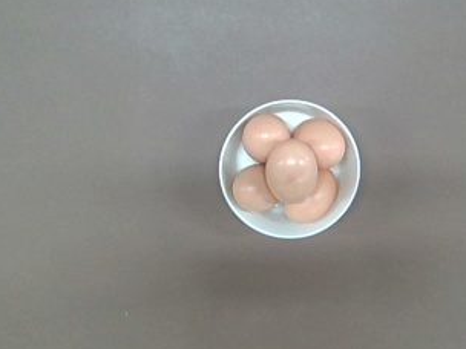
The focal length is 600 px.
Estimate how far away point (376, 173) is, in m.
0.553
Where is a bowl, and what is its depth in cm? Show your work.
Position in the image: (293, 112)
Opposite edges: (219, 169), (359, 169)
Size in the image = 359 - 219 = 140 px
Actual size: about 12.0 cm
Distance from the camera = focal length * actual size / size in the image = 600 * 12.0 / 140 = 51.4 cm
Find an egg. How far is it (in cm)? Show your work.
Position in the image: (290, 166)
Opposite edges: (292, 140), (292, 202)
Size in the image = 202 - 140 = 62 px
Actual size: about 5.3 cm
Distance from the camera = focal length * actual size / size in the image = 600 * 5.3 / 62 = 51.3 cm
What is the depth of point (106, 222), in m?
0.559
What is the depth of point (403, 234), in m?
0.562
